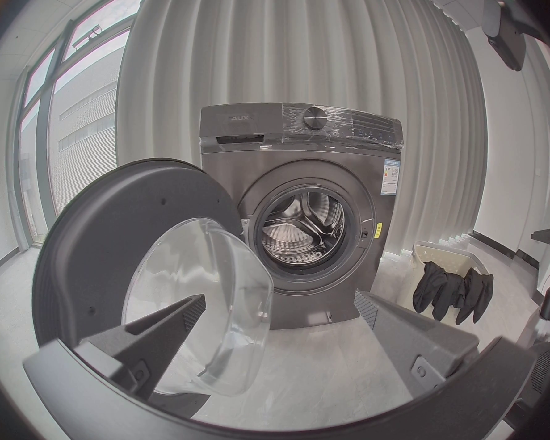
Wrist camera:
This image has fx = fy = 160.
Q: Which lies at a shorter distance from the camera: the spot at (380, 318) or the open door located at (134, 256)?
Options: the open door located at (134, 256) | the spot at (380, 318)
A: the spot at (380, 318)
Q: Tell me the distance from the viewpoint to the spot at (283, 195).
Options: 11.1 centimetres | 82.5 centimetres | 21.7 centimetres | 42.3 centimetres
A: 42.3 centimetres
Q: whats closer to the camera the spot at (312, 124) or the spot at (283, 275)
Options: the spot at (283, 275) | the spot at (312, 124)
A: the spot at (312, 124)
